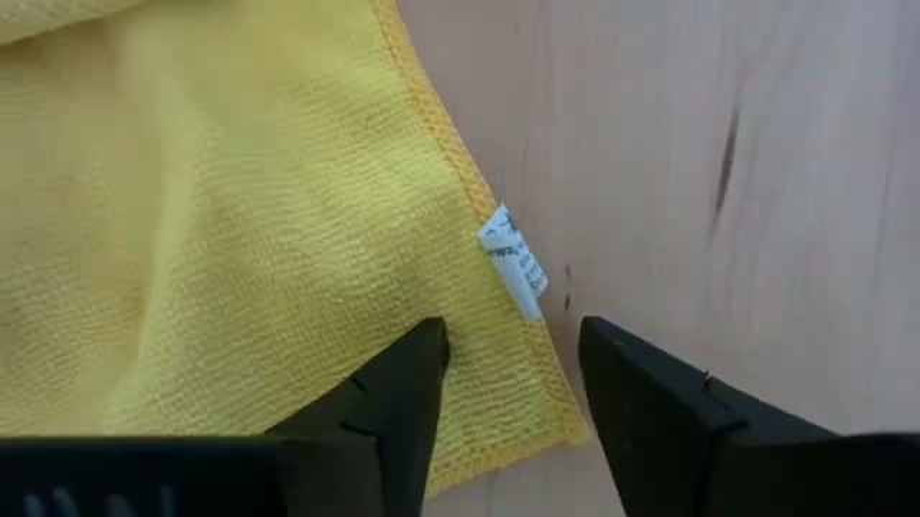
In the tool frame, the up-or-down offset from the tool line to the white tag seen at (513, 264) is 0.021 meters up.
